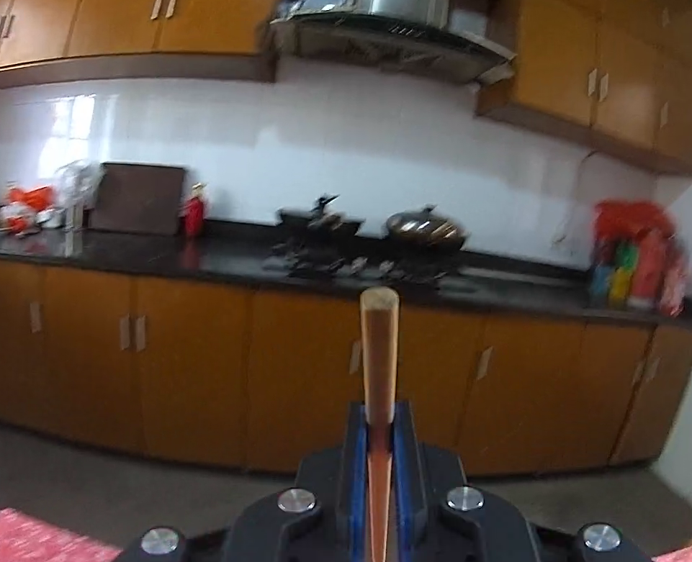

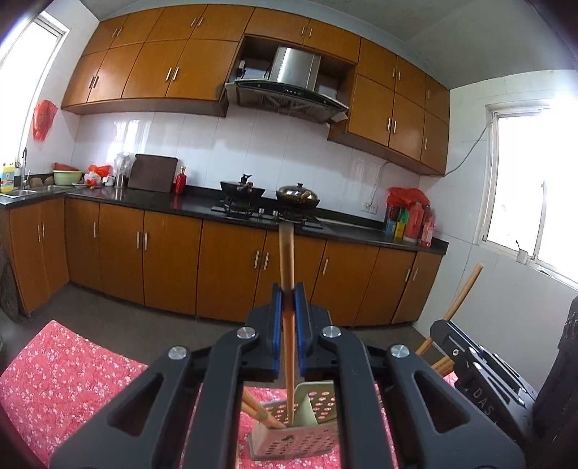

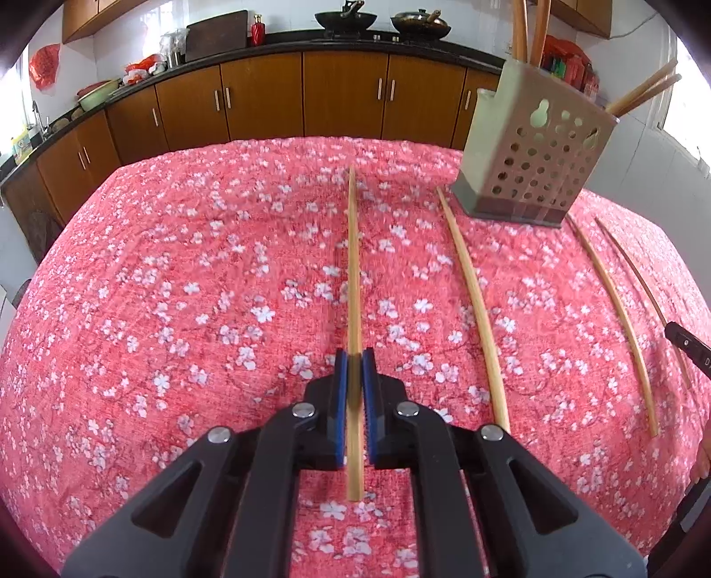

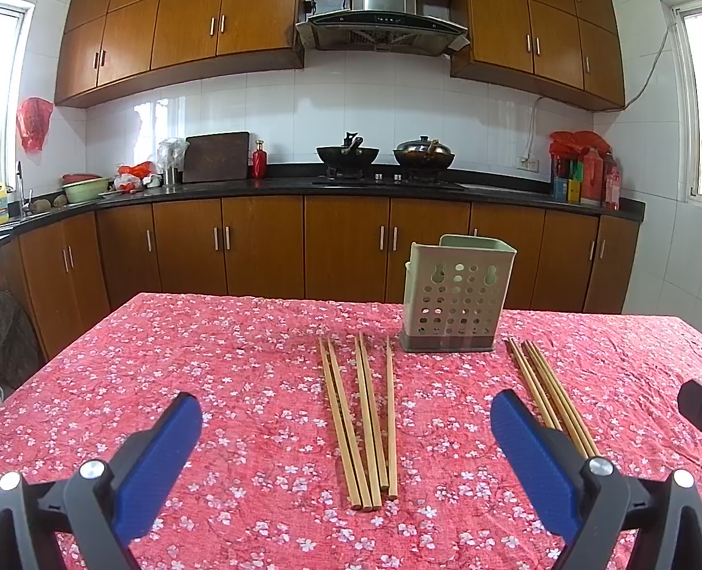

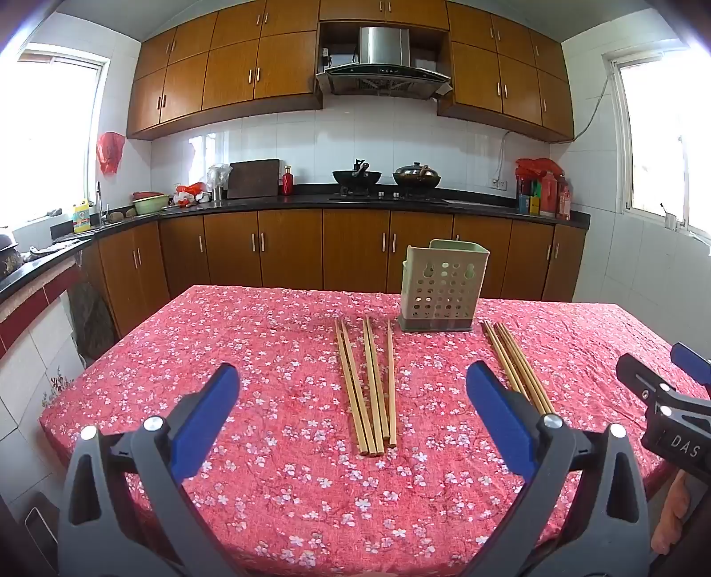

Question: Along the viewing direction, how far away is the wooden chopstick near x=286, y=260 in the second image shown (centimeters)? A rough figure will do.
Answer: 11 cm

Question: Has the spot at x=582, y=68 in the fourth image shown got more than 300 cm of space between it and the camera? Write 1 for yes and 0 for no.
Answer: 0

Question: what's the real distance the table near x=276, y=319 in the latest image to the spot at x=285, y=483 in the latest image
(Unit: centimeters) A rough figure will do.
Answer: 32 cm

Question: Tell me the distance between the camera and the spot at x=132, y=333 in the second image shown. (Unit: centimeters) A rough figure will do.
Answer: 103 cm

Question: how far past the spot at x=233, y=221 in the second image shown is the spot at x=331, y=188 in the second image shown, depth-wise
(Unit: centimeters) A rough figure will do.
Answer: 67 cm

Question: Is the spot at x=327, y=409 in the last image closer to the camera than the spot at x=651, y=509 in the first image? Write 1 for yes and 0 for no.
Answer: 1

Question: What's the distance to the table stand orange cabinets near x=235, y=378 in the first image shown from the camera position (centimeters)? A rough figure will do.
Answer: 141 cm

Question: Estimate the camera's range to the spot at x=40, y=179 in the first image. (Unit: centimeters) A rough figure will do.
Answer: 176 cm

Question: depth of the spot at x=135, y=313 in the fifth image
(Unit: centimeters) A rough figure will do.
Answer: 130 cm

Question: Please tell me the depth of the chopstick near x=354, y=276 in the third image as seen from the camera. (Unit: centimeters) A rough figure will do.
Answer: 16 cm

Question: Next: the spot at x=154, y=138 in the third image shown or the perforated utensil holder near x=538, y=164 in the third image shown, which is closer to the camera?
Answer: The perforated utensil holder near x=538, y=164 in the third image shown

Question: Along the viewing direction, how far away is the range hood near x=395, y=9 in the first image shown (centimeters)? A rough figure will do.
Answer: 145 cm

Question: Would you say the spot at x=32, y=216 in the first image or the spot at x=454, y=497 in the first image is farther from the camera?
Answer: The spot at x=32, y=216 in the first image

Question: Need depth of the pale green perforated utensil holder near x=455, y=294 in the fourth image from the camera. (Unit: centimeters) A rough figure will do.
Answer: 42 cm

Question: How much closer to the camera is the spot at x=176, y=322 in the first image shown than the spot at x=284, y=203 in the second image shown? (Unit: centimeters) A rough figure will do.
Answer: 21 cm

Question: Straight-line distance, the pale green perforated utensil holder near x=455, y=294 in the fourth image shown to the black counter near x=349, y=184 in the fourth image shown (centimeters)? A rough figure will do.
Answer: 126 cm

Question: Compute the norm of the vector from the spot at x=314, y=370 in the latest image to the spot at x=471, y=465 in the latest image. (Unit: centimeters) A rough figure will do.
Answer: 23 cm

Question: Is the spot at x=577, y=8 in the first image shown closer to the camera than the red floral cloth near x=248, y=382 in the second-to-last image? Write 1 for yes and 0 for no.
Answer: 0

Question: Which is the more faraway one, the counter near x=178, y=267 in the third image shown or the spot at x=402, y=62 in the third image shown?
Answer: The spot at x=402, y=62 in the third image shown

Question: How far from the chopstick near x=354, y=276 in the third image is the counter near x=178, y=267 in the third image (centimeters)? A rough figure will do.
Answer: 13 cm

